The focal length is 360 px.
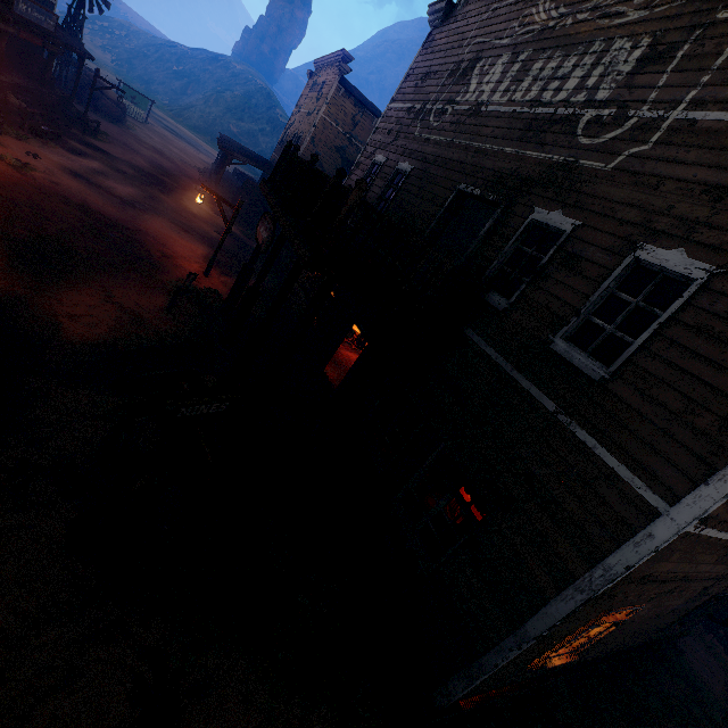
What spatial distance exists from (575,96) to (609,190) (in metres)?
2.46

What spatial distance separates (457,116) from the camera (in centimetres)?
926

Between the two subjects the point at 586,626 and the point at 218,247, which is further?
the point at 218,247

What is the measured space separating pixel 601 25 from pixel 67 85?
1428 inches

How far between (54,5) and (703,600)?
38138 mm

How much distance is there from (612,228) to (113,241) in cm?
1466

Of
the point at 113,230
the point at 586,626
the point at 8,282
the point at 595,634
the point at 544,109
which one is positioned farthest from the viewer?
the point at 113,230

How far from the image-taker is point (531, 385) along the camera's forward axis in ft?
17.6

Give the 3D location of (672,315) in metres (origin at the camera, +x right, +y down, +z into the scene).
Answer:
(3.61, -0.56, 4.25)

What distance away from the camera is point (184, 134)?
49.3 meters

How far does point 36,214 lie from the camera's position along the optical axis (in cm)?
1132

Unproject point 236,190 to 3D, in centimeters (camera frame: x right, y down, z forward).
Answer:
(-1065, -1444, 3030)

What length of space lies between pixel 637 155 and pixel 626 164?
0.51 ft

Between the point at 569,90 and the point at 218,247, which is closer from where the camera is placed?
the point at 569,90

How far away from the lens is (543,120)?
22.6 ft

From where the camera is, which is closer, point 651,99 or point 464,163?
point 651,99

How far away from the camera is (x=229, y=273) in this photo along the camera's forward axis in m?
16.7

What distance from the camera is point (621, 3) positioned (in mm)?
6328

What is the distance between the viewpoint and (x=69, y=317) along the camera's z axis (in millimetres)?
8461

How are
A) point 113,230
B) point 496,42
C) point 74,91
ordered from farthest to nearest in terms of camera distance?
point 74,91 → point 113,230 → point 496,42

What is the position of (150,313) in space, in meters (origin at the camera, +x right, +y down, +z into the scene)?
(-6.17, -1.46, 10.53)

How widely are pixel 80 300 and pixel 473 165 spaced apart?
10.1 m

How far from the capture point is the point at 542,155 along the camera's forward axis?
6.62 m
